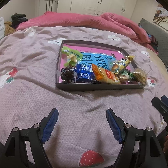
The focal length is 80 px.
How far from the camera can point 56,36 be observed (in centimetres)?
33.8

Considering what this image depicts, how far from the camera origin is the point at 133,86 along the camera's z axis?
8.74 inches

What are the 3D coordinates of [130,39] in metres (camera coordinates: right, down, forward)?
(0.399, -0.390, 0.532)

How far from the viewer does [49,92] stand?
175 millimetres

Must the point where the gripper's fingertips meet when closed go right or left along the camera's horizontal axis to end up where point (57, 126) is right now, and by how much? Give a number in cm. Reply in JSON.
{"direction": "left", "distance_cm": 5.3}

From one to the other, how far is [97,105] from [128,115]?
93mm

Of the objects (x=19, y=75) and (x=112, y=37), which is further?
(x=112, y=37)

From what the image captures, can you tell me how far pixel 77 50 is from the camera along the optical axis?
272 mm

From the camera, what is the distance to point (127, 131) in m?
0.062

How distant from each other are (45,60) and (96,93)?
0.194m

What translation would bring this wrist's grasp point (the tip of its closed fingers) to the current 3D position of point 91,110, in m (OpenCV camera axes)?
(0.018, 0.020, 0.047)

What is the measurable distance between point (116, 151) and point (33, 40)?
0.527 metres

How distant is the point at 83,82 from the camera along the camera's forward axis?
0.193m

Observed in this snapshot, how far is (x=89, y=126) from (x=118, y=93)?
126mm

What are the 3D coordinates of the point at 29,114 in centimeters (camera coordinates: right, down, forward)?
(-11.9, 6.4, 13.5)

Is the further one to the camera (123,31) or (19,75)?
(123,31)

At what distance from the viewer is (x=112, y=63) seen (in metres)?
0.252

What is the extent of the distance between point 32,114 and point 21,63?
0.190 m

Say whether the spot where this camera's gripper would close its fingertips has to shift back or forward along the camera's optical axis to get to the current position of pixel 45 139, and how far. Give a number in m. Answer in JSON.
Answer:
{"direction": "back", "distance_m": 0.068}

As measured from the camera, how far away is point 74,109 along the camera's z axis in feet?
0.561

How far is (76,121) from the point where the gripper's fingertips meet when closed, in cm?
4.8

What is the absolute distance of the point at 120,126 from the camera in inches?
2.76

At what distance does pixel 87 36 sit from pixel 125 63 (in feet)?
0.934

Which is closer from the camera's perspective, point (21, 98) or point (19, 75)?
point (21, 98)

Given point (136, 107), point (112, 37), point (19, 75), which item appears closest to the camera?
point (19, 75)

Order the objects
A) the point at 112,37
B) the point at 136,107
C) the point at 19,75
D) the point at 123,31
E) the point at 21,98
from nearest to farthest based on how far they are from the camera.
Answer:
the point at 21,98
the point at 19,75
the point at 136,107
the point at 112,37
the point at 123,31

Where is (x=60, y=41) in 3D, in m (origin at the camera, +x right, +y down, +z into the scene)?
(-0.110, -0.200, 0.325)
